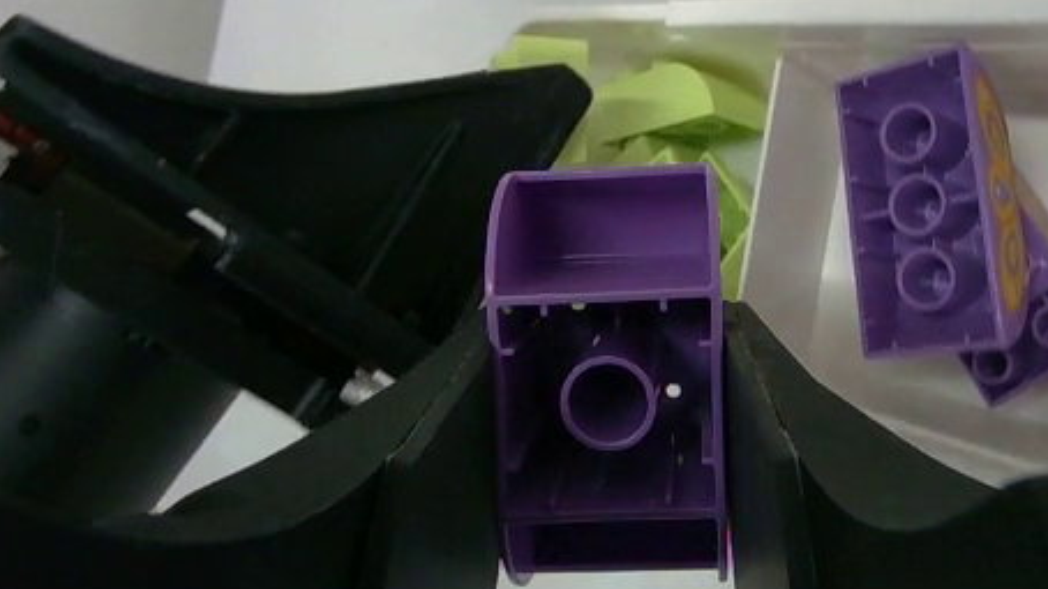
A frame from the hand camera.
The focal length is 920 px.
Input: From this view, does the purple brick located at 926,139 appear narrower than 0.05m? (Y/N)
Output: Y.
Input: To place the purple brick located at 926,139 at the horizontal centre of the image, should we move it left or right?
Output: left
